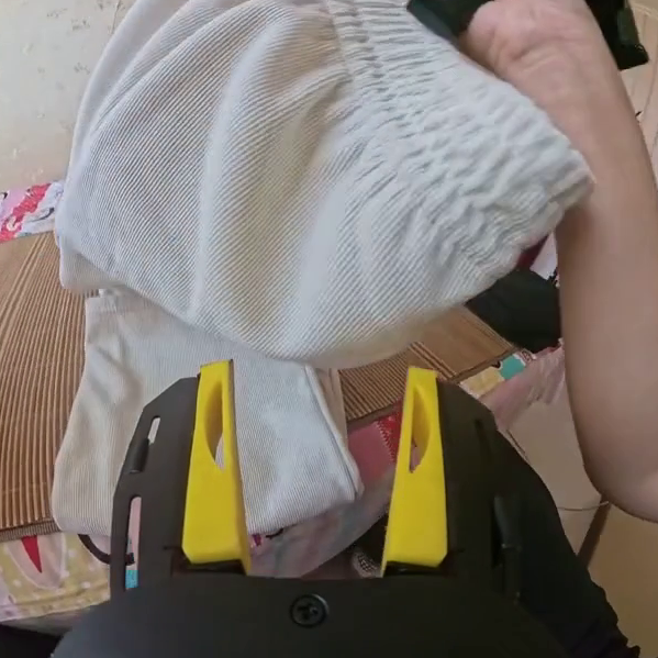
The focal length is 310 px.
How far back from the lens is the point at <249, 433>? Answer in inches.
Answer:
Roughly 15.8 inches.
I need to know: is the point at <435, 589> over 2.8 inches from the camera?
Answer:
No
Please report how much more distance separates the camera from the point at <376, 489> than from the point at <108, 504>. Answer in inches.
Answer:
The gap is 7.1 inches.
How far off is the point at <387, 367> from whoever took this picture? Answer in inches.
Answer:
The camera is 25.6 inches from the point at <387, 367>.
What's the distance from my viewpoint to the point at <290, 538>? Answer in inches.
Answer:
It's roughly 14.3 inches from the lens.
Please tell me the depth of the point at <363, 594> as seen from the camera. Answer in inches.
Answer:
The point at <363, 594> sits about 1.7 inches away.
